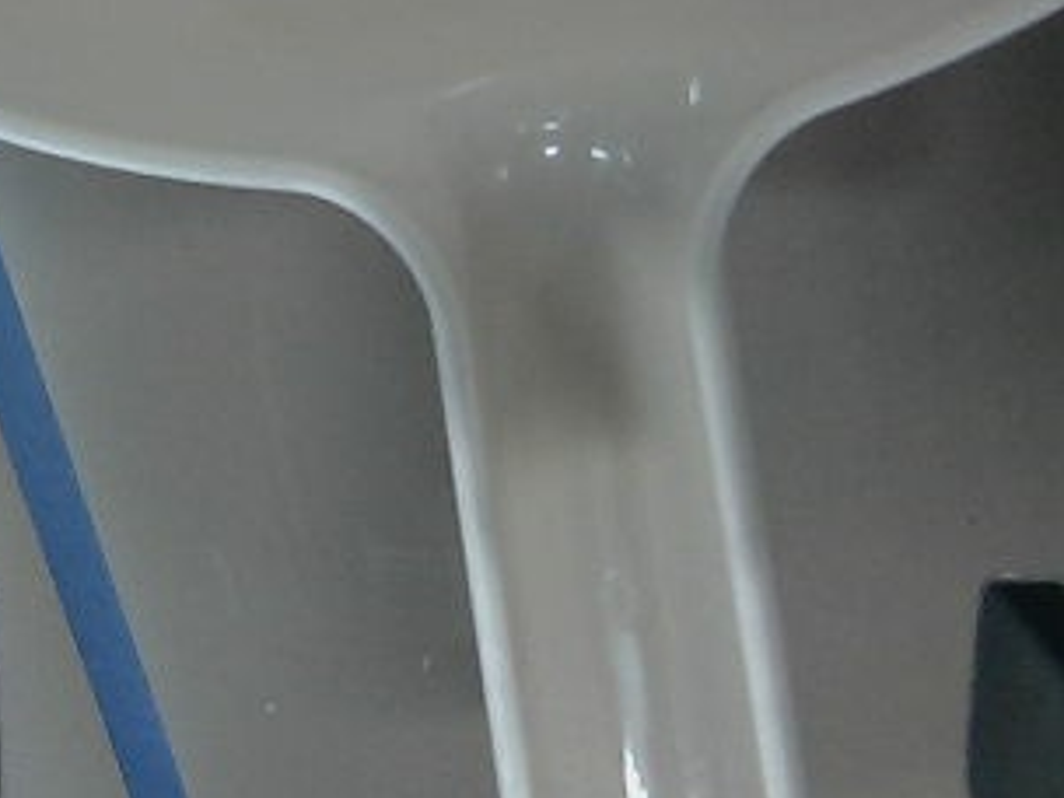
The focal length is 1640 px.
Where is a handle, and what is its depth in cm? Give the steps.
Pixel: (614, 558)
Endpoints: (475, 614), (766, 573)
Size in the image = √((766 - 475)² + (614 - 573)²) = 294 px
True size ≈ 3.5 cm
Depth = focal length · true size / size in the image = 1640 · 3.5 / 294 = 19.5 cm
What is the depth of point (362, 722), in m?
0.263
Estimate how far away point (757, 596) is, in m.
0.193
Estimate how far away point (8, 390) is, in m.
0.254
